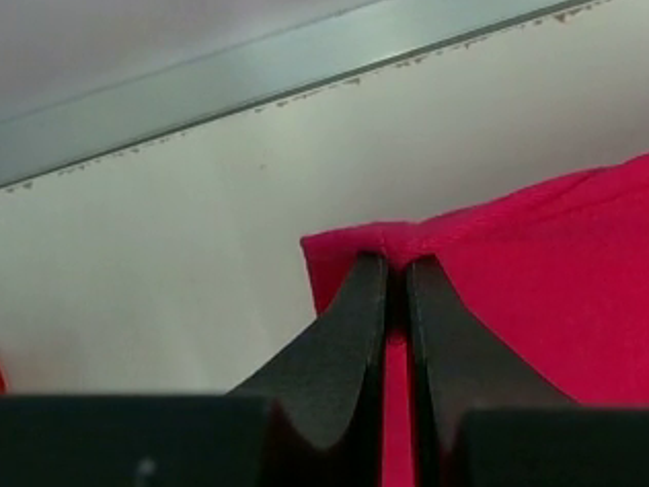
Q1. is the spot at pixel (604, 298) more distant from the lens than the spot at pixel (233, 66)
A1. No.

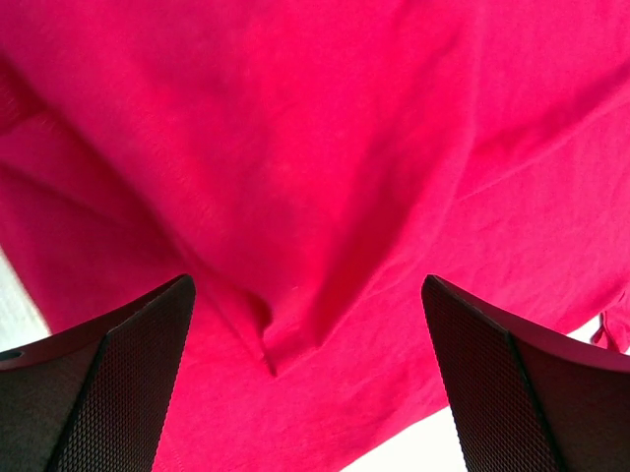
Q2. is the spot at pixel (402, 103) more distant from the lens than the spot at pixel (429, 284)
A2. Yes.

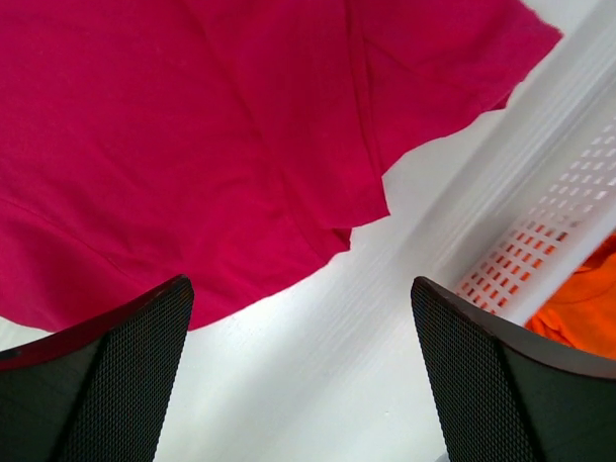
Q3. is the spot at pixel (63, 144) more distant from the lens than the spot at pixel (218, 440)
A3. No.

